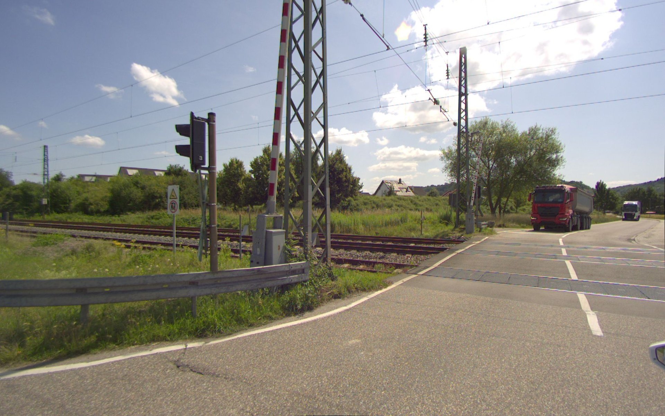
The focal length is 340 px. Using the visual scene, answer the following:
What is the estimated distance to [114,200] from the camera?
155ft

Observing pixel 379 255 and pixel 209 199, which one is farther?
pixel 379 255

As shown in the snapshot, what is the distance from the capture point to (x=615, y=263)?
9.67 meters

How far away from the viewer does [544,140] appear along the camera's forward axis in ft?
135

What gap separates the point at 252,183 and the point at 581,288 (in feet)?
121

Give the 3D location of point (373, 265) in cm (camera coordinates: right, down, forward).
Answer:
(106, 145, 945)

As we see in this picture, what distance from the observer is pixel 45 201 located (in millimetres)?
50687

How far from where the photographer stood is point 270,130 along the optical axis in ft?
18.6

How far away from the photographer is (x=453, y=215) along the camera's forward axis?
24.1m

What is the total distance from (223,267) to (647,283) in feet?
29.7

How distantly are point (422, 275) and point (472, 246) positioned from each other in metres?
6.27

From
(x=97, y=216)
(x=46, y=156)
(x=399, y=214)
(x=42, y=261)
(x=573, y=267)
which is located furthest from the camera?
(x=46, y=156)

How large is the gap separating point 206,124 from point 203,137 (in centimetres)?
19

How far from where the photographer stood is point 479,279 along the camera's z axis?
7826mm

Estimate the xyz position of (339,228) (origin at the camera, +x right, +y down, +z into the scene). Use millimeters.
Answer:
(298, 1294, 24782)

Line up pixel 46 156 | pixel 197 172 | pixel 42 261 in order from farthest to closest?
pixel 46 156 > pixel 42 261 > pixel 197 172

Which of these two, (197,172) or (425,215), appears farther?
(425,215)

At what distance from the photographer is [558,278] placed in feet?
26.4

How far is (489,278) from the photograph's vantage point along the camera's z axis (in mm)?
7943

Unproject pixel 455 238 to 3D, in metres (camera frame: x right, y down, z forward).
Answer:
(6.31, 1.42, 17.82)

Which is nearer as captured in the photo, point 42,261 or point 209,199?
point 209,199

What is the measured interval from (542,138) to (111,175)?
6371 cm

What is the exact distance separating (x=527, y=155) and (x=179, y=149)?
140 ft
